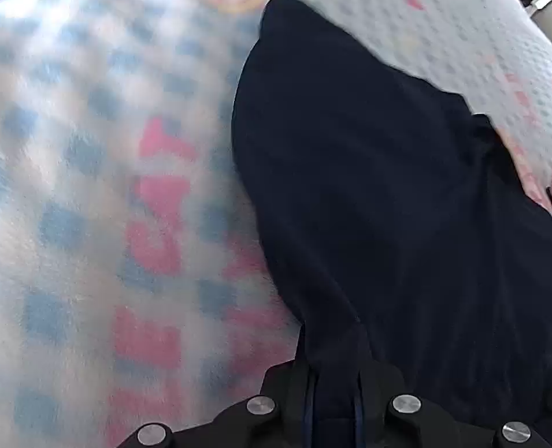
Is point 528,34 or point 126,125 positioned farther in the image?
point 528,34

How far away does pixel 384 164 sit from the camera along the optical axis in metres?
0.18

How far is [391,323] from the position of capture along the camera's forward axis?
14.1 centimetres

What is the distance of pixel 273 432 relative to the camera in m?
0.07

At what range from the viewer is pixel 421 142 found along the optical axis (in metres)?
0.20

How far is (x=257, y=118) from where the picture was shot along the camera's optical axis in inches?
6.22

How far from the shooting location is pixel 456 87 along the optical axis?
12.41 inches

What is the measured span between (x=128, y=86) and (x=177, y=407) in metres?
0.12

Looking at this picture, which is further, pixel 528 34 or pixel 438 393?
pixel 528 34

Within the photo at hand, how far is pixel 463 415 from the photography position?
13.9 centimetres

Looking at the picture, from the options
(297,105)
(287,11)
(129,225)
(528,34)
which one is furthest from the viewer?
(528,34)

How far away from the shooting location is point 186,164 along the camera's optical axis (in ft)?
0.44

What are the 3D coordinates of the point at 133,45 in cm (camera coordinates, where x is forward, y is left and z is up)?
(14.6, 7.1, 8.5)

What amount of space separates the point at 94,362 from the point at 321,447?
6.7 centimetres

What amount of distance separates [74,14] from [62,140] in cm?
8.4

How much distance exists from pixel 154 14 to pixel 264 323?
0.17m

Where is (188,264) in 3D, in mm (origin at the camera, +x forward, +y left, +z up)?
(119, 30, -13)

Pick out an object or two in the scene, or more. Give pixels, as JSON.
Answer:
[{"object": "blue-checked bedspread", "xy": [20, 206]}]
